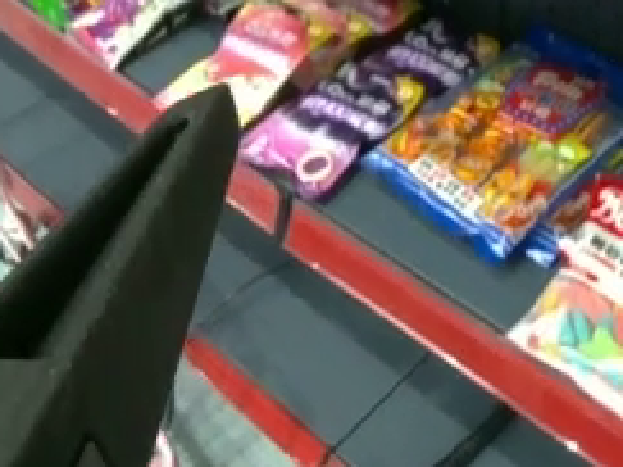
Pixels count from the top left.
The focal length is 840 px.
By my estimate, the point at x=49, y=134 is 1.501 metres from the camera.
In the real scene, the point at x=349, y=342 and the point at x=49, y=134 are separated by 0.680 metres, point to point.
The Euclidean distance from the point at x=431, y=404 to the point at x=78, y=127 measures 0.789 metres.
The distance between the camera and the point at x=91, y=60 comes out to 0.925 metres.
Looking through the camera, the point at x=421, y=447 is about 1.013 metres away.
